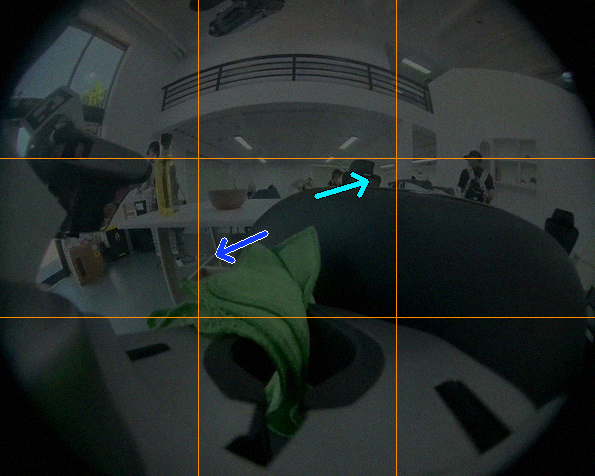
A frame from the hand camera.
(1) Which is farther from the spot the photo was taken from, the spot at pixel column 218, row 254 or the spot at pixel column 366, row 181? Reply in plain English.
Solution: the spot at pixel column 366, row 181
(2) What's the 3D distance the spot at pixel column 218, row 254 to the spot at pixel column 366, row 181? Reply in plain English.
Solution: Approximately 151.4 centimeters.
